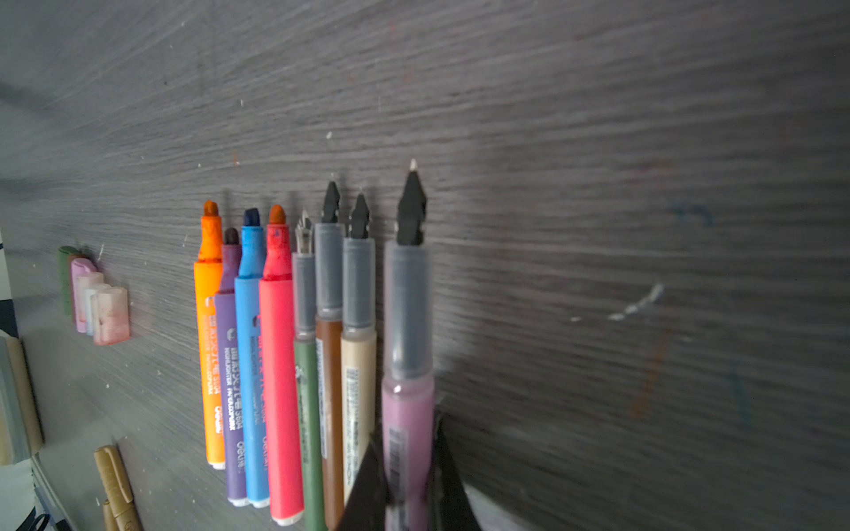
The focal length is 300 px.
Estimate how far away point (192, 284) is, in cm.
16.6
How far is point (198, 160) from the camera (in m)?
0.148
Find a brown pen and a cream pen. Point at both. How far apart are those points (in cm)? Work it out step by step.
Brown pen: pixel (329, 231), depth ~ 9.8 cm
Cream pen: pixel (358, 246), depth ~ 9.2 cm
Difference across the image ~ 1.2 cm
Depth difference = 9.8 - 9.2 = 0.6 cm
Distance = sqrt(difference across the image**2 + depth difference**2) = sqrt(1.2**2 + 0.6**2) = 1.3 cm
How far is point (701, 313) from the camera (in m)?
0.061
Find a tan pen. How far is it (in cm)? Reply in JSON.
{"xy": [107, 458], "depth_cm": 26.3}
